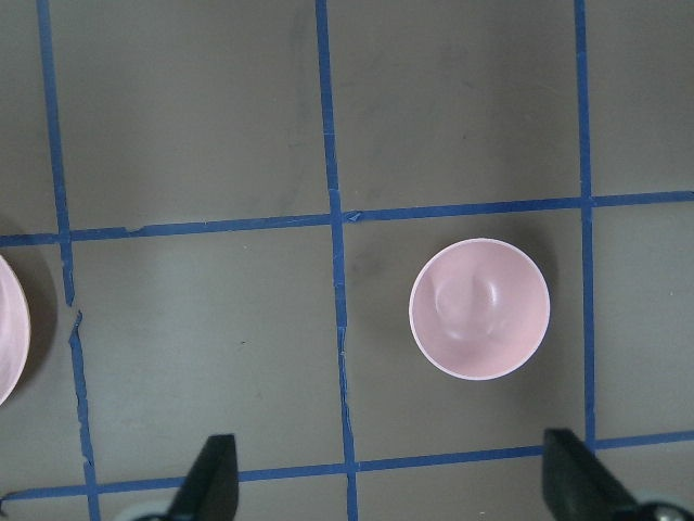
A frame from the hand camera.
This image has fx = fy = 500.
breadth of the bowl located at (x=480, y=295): 12 centimeters
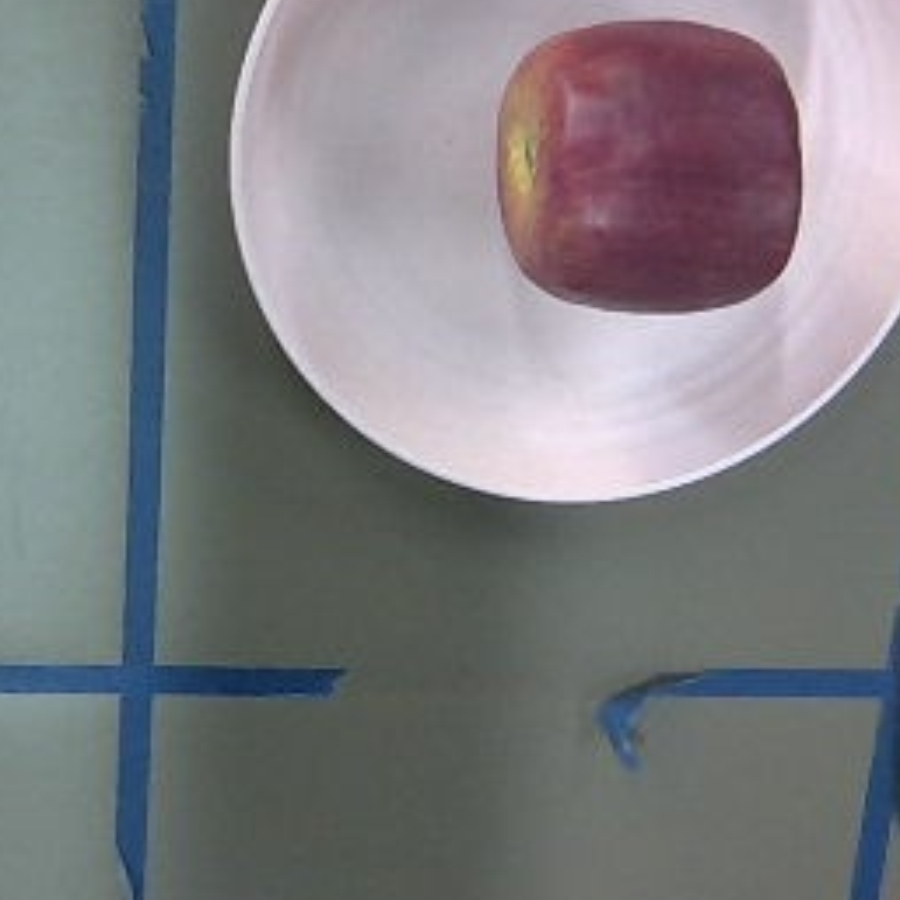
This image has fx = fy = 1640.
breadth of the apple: 7 centimeters
